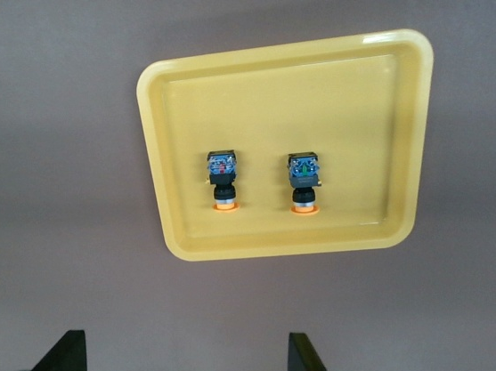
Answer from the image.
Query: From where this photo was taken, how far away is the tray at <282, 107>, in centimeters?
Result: approx. 43.0 cm
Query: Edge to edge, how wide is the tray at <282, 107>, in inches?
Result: approx. 13.3 in
